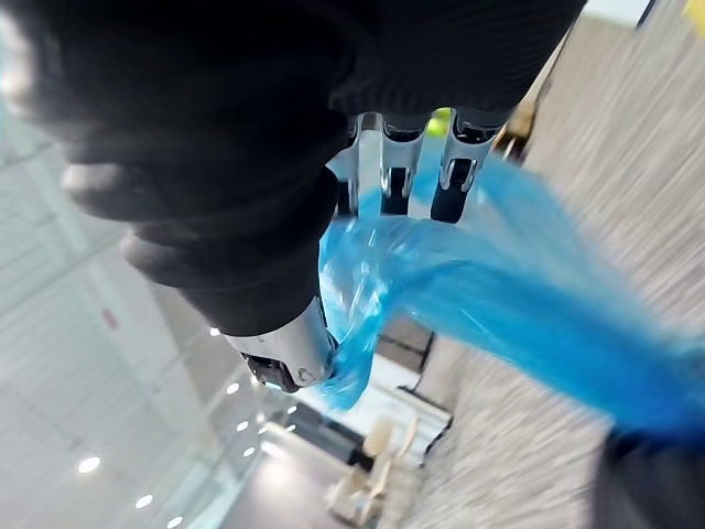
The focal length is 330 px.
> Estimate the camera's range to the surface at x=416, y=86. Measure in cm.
18.2 cm
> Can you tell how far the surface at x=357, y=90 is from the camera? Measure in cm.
18.7 cm
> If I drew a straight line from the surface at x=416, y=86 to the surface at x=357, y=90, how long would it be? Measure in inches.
1.3 in
